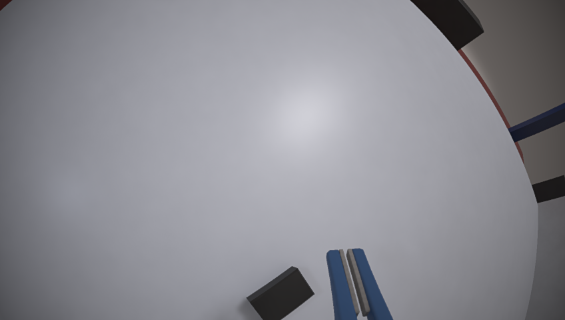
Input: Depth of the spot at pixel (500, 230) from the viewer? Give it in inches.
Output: 13.9 in.
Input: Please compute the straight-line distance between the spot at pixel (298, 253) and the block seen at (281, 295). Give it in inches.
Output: 1.6 in.
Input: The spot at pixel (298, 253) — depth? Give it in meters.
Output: 0.189 m.
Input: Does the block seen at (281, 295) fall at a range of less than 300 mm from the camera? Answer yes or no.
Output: Yes.
